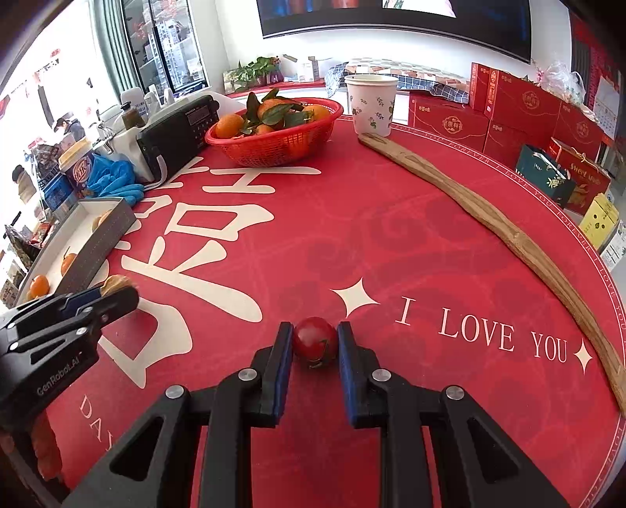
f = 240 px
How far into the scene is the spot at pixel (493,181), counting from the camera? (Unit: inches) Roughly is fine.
8 inches

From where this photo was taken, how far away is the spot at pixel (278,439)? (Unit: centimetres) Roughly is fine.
10 centimetres

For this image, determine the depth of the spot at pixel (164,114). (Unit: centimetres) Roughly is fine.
27 centimetres

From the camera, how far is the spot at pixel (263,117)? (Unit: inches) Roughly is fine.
9 inches

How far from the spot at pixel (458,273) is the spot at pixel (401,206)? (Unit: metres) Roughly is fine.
0.08 metres

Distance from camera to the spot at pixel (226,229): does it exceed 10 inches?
No

